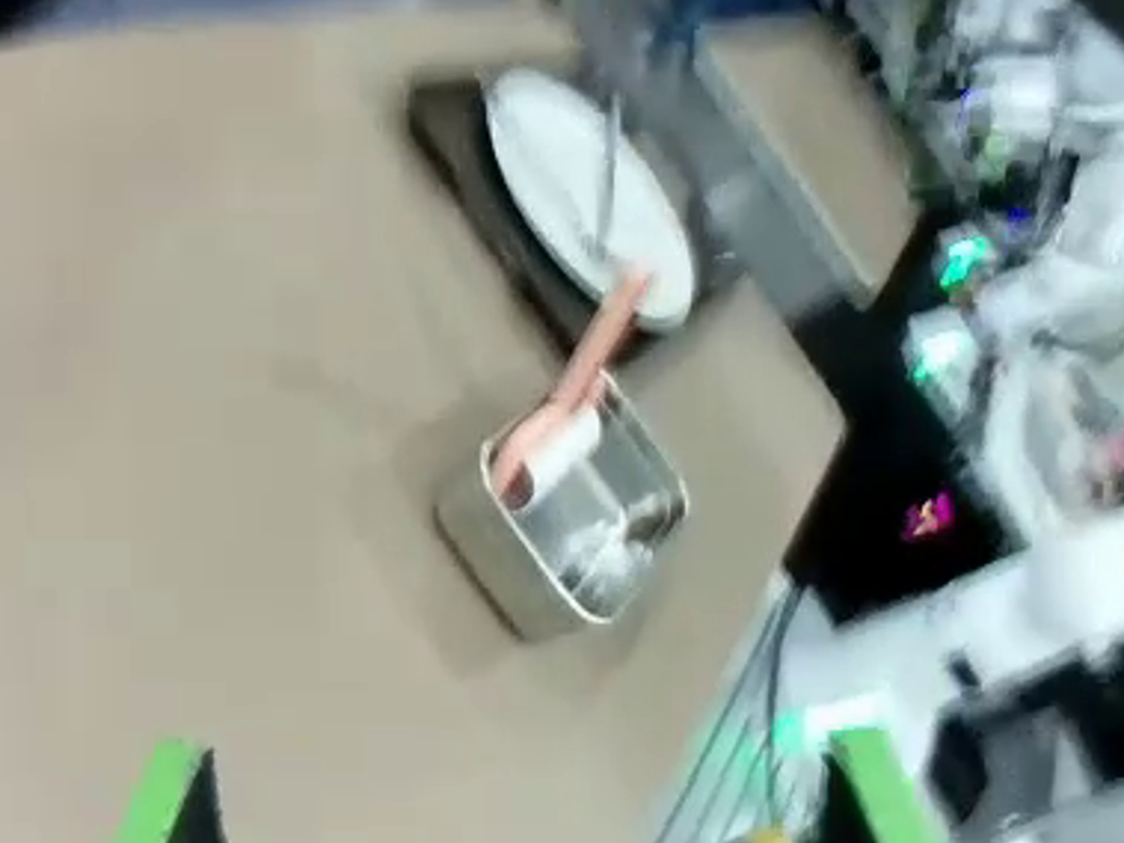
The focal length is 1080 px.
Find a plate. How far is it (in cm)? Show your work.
Pixel: (547, 126)
Endpoints: (501, 79), (680, 318)
Span in the image = sqrt((680 - 501)^2 + (318 - 79)^2) = 299 px
Actual span ≈ 26.5 cm
Distance from the camera = focal length * actual span / span in the image = 1080 * 26.5 / 299 = 95.7 cm
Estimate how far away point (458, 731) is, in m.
0.560
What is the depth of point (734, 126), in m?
1.942
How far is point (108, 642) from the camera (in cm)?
44.1
